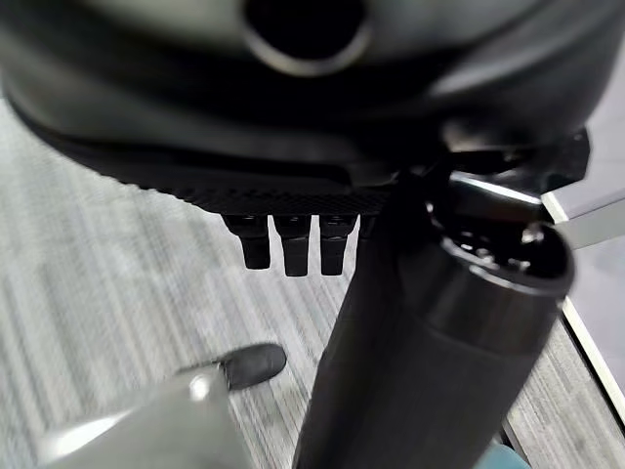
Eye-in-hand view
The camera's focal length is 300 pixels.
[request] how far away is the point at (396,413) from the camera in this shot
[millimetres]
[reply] about 78mm
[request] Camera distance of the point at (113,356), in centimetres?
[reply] about 50.9cm
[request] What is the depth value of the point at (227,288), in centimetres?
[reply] about 57.4cm
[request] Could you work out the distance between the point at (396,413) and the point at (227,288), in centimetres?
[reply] about 54.1cm
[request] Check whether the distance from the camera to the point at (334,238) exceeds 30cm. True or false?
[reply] false
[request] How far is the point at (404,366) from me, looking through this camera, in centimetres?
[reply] about 7.4cm
